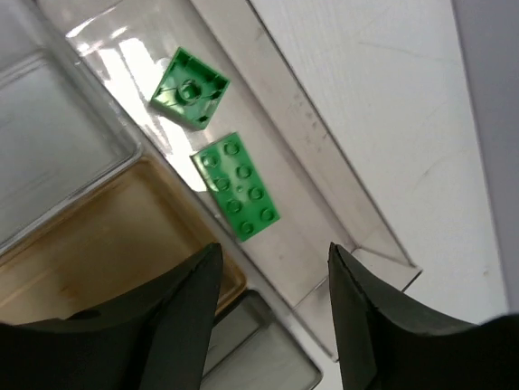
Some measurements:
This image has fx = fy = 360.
Question: Treating the picture as a map oriented with south at the top, which is further south: the flat green lego at pixel (236, 185) or the upside-down green lego at pixel (188, 89)?
Answer: The upside-down green lego.

Question: If the photo is trimmed a little at a time from the bottom, which of the flat green lego at pixel (236, 185) or the upside-down green lego at pixel (188, 89) gets cut off first?
Answer: The flat green lego.

